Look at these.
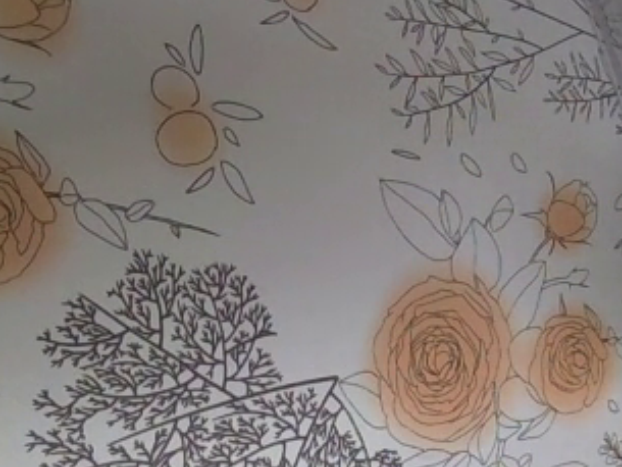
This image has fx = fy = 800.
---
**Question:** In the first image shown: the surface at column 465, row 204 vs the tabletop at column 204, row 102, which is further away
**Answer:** The surface at column 465, row 204.

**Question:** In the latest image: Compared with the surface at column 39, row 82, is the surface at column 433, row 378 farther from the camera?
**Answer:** Yes.

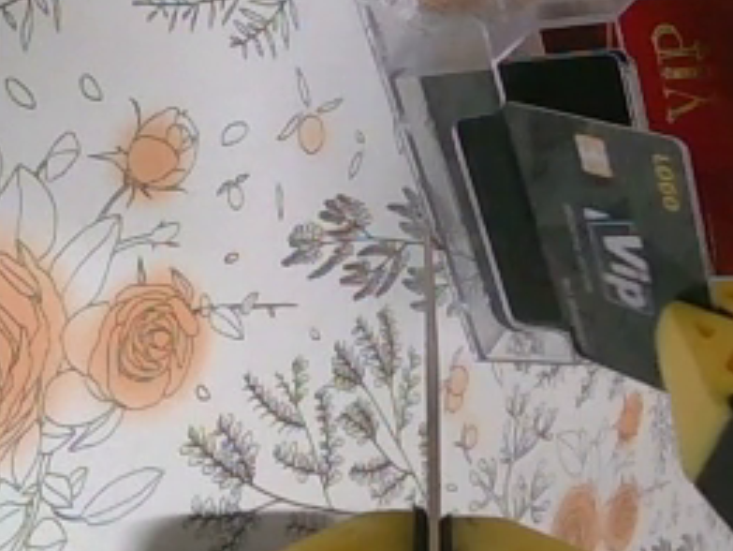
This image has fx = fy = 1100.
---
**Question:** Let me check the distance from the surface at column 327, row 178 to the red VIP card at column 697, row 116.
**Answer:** 98 mm.

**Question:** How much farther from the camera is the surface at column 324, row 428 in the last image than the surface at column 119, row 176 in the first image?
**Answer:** 124 mm.

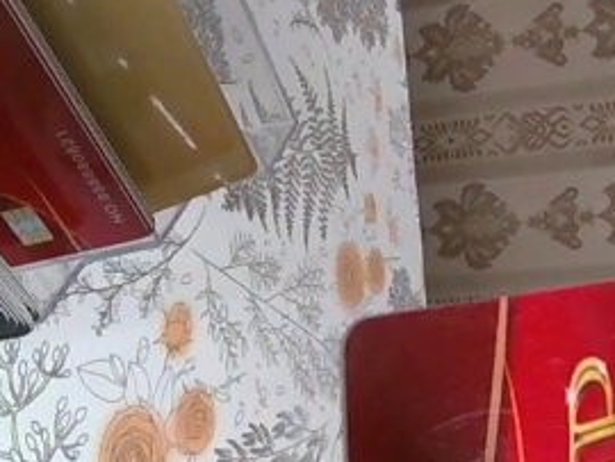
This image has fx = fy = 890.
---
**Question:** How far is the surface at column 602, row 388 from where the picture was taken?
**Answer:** 99 mm.

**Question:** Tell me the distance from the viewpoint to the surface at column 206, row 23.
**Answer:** 402 mm.

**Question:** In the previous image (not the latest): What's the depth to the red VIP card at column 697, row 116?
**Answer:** 279 mm.

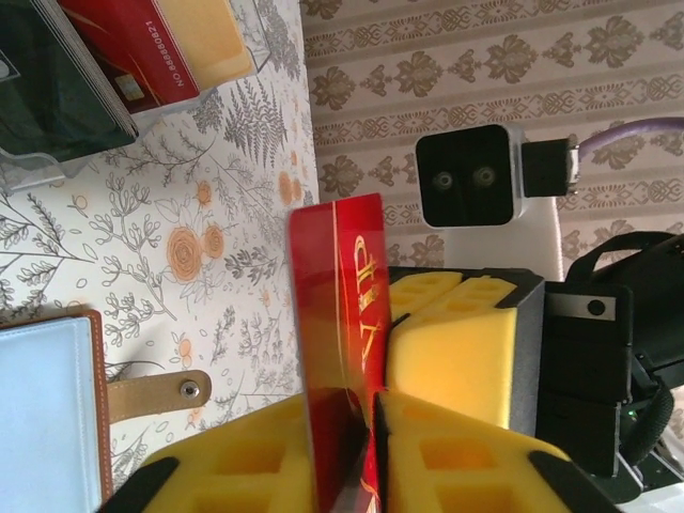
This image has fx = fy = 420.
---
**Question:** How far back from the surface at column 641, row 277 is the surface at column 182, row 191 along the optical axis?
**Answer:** 96 mm.

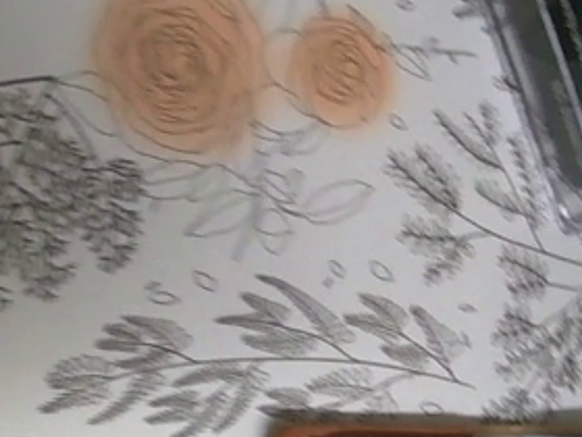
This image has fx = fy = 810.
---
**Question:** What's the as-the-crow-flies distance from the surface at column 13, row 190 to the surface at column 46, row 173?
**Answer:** 7 mm.

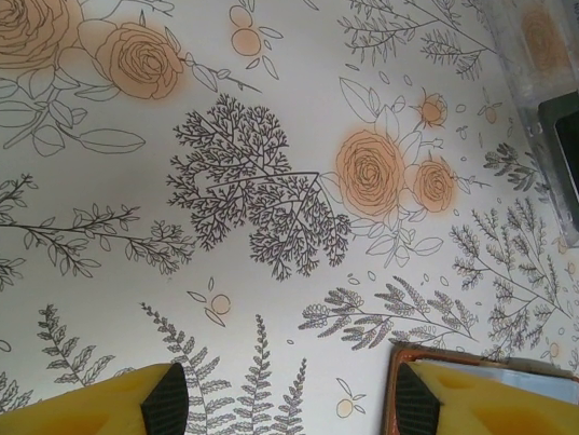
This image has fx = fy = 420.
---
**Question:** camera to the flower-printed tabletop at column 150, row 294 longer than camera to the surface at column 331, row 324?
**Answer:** No.

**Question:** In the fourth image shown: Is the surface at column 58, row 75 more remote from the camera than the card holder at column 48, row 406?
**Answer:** No.

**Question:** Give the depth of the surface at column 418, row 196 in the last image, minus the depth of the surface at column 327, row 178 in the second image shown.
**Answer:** -60 mm.

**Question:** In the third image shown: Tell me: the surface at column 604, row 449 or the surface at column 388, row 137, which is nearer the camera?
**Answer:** The surface at column 604, row 449.

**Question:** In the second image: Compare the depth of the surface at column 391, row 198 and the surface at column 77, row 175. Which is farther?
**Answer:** The surface at column 391, row 198.

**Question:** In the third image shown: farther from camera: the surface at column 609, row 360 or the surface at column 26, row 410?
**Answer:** The surface at column 26, row 410.

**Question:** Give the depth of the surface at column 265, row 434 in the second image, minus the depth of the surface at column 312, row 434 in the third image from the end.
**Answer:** 202 mm.

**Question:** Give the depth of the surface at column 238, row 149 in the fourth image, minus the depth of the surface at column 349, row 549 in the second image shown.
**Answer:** 302 mm.

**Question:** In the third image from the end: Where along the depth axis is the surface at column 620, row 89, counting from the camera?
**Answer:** 576 mm.

